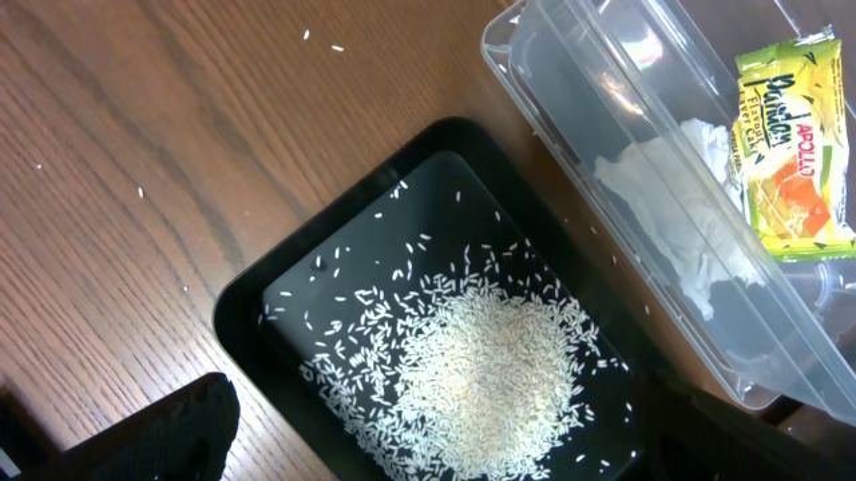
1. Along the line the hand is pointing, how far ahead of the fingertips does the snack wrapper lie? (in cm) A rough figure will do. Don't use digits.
nineteen centimetres
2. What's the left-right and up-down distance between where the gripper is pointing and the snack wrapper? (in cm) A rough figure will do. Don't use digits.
twenty-one centimetres right, then two centimetres up
